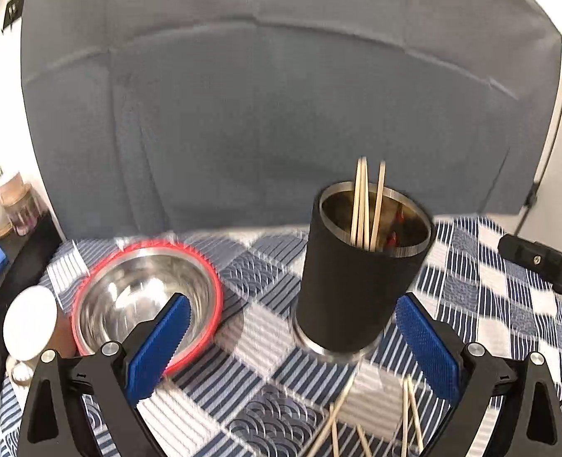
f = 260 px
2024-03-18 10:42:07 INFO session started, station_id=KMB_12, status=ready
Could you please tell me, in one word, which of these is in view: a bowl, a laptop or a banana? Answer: Bowl
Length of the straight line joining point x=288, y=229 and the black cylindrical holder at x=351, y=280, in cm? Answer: 25.6
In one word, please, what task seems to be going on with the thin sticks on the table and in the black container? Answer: Tidying
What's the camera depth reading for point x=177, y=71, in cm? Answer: 25.3
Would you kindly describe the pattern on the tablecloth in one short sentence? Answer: It has a patchwork of dark blue-grey and white squares, some with stripes or curved lines.
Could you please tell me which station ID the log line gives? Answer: The station ID is KMB_12.
